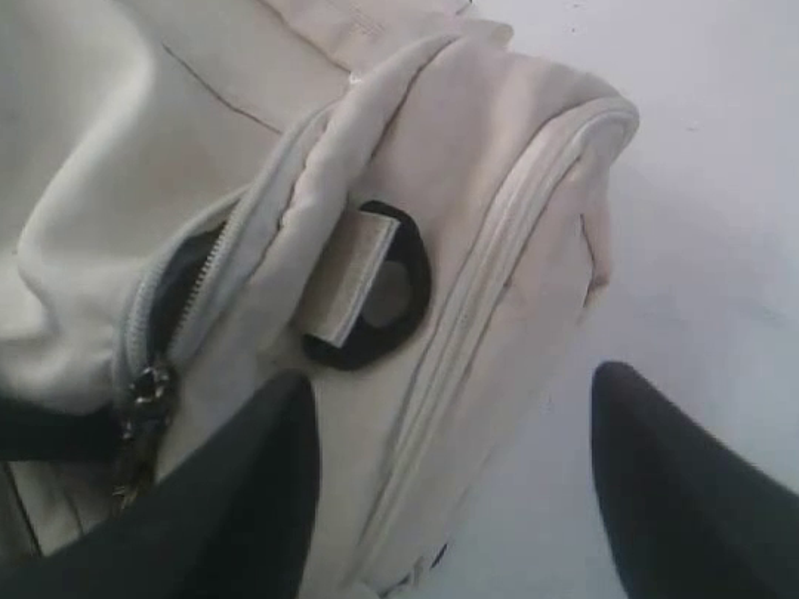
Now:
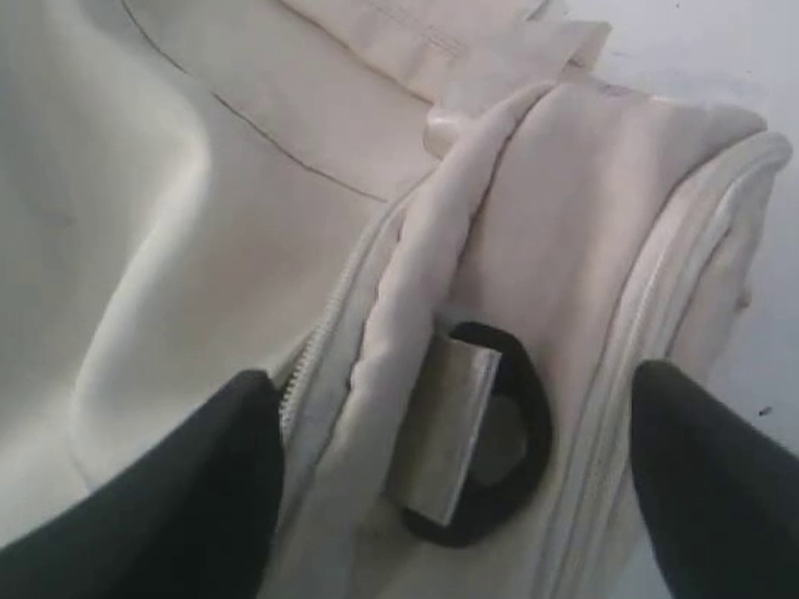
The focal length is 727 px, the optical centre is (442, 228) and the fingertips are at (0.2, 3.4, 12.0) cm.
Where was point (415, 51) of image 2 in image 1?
[340, 27]
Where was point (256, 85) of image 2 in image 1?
[189, 31]
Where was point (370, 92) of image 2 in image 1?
[294, 58]
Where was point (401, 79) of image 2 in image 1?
[327, 49]
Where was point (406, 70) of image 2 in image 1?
[331, 42]
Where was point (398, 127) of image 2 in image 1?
[319, 88]
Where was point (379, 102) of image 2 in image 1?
[301, 68]
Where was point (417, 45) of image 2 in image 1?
[343, 22]
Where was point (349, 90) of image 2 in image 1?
[275, 54]
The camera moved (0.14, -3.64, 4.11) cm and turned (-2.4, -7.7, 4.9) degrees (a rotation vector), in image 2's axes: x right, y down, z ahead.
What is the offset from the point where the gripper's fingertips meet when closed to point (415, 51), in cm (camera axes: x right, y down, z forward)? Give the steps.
Match in image 1: (340, 27)
Lens distortion: small
Without the rotation = (340, 27) rotated by (2.4, 7.7, -4.9) degrees = (420, 2)
Parallax in y = 2 − 51 = -49 px
Pixels from centre = 2 − 228 = -226 px
Depth = (focal length × move down − pixels from centre × move ahead) / parallax = (727 × (-3.64) − (-226) × 4.11) / (-49) = (-2646.28 − (-928.86)) / (-49) = -1717.42 / (-49) = 35.0 cm
Right of the camera = (x − centre x) × depth / focal length = (415 − 442) × 35.0 / 727 = -1.3 cm
Down from the camera = (y − centre y) × depth / focal length = (51 − 228) × 35.0 / 727 = -8.5 cm
From the fingertips = (right, down, depth) − fingertips = (-1.3, -8.5, 35.0) − (0.2, 3.4, 12.0) = (-1.5, -11.9, 23.0) cm
Is that point where the fingertips would close? no
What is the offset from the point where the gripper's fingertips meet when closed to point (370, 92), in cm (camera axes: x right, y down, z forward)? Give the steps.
Match in image 1: (294, 58)
Lens distortion: small
Without the rotation = (294, 58) rotated by (2.4, 7.7, -4.9) degrees = (377, 38)
Parallax in y = 38 − 92 = -54 px
Pixels from centre = 38 − 228 = -190 px
Depth = (focal length × move down − pixels from centre × move ahead) / parallax = (727 × (-3.64) − (-190) × 4.11) / (-54) = (-2646.28 − (-780.9)) / (-54) = -1865.38 / (-54) = 34.5 cm
Right of the camera = (x − centre x) × depth / focal length = (370 − 442) × 34.5 / 727 = -3.4 cm
Down from the camera = (y − centre y) × depth / focal length = (92 − 228) × 34.5 / 727 = -6.5 cm
From the fingertips = (right, down, depth) − fingertips = (-3.4, -6.5, 34.5) − (0.2, 3.4, 12.0) = (-3.6, -9.9, 22.5) cm
Is that point where the fingertips would close? no
